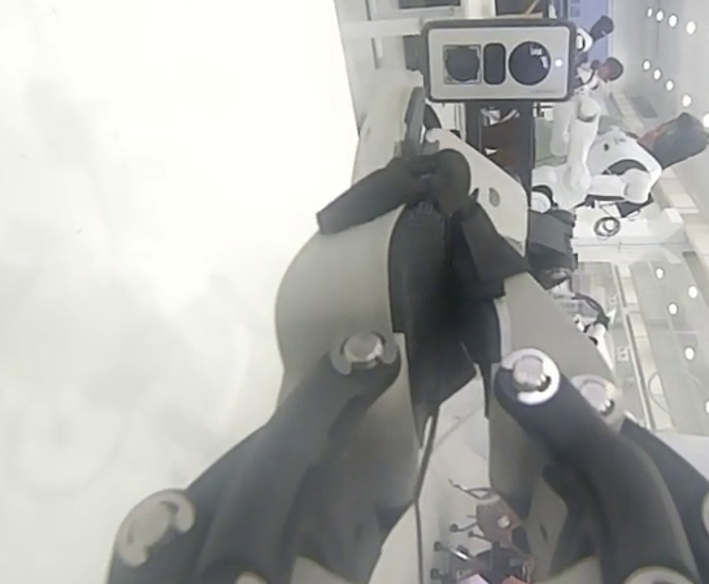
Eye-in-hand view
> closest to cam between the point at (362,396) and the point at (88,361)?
The point at (362,396), I think.
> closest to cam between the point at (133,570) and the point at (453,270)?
The point at (133,570), I think.
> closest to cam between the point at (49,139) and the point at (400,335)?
The point at (400,335), I think.
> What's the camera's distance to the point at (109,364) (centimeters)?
The point at (109,364) sits about 35.9 cm away.
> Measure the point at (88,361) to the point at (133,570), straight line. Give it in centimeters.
Looks like 28.8 cm.
